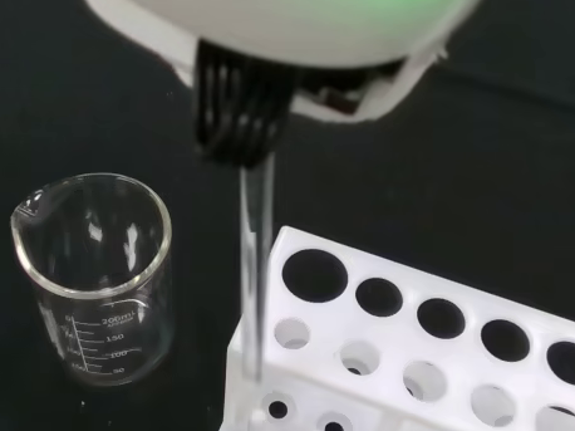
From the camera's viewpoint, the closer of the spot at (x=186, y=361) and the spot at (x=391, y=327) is the spot at (x=391, y=327).
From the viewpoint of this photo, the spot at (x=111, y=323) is thirty-five centimetres away.
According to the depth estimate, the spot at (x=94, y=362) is thirty-eight centimetres from the camera.
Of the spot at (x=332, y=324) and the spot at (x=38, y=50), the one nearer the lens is the spot at (x=332, y=324).
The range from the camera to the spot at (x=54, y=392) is forty centimetres.
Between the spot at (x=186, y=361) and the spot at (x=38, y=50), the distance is twenty-seven centimetres.
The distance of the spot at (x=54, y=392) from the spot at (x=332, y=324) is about sixteen centimetres.
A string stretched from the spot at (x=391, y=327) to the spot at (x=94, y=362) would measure fifteen centimetres.
